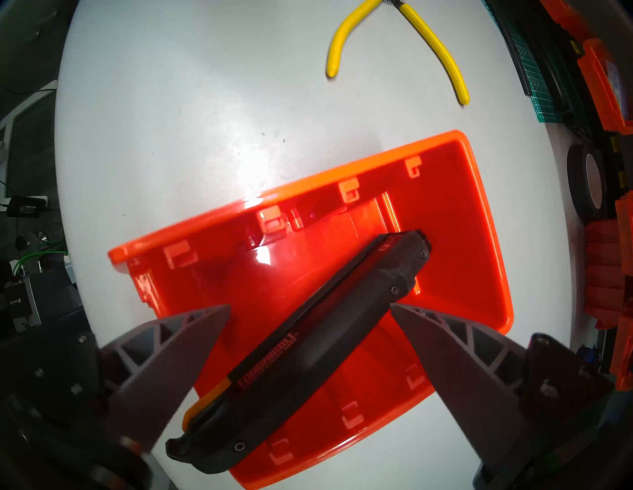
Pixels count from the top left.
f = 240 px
Distance of the spot at (353, 71) from camera < 11 cm?
nope
Distance of the spot at (427, 422) from camera < 9 cm?
nope
Distance of the spot at (490, 354) from camera < 4 cm?
nope
Distance of the spot at (374, 162) from camera < 20 cm?
yep
Distance of the spot at (333, 22) from camera < 7 cm?
nope
Distance of the spot at (458, 329) from camera < 3 cm?
nope
Estimate the camera's range to the spot at (358, 71). Tell me briefly.
16.8 cm from the camera.
Please compute the straight-line distance between the spot at (333, 22) and the spot at (358, 71). Tell me briefly.
roughly 4.7 cm
